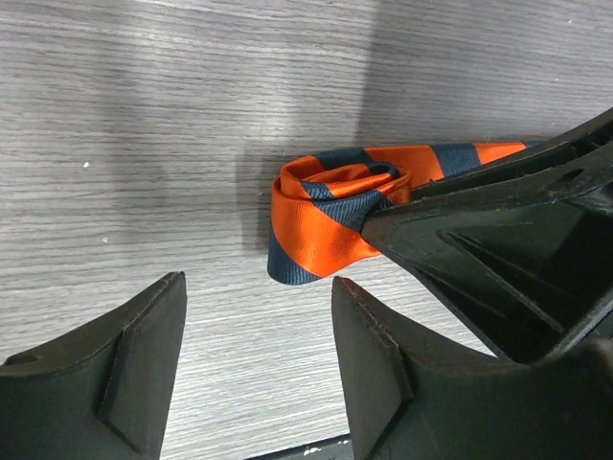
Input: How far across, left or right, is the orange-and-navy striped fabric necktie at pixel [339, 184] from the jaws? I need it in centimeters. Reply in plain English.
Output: 3.0 cm right, roughly.
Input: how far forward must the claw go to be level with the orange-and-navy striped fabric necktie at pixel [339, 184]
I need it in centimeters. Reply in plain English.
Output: 3.0 cm or so.
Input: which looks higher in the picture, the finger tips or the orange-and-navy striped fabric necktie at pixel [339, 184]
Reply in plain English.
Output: The orange-and-navy striped fabric necktie at pixel [339, 184] is higher in the picture.
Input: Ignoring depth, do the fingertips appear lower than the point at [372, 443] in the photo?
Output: No.
